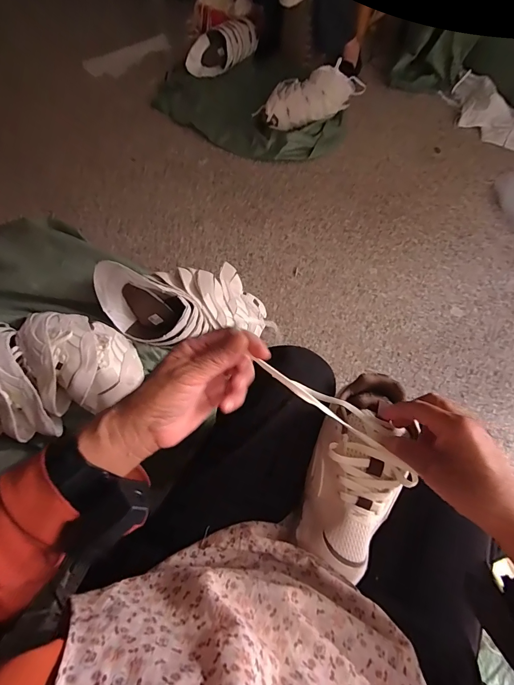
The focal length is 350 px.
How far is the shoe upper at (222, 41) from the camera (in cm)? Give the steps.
Opposite edges: (186, 69), (255, 27)
True size ≈ 34.7 cm
Size in the image = √((255 - 186)² + (69 - 27)²) = 81 px
Depth = focal length × true size / size in the image = 350 × 34.7 / 81 = 149.9 cm
